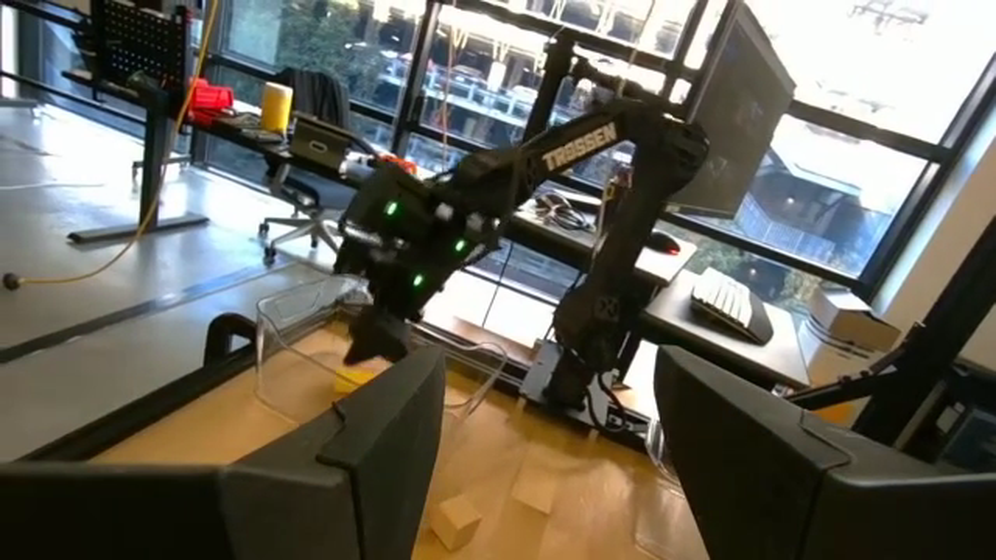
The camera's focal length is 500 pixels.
The horizontal and vertical correction to target the plain tan block at 455,518 is 2.1 in left and 11.9 in down.
The approach depth from the fingertips to the plain tan block at 455,518 is about 10.2 in.
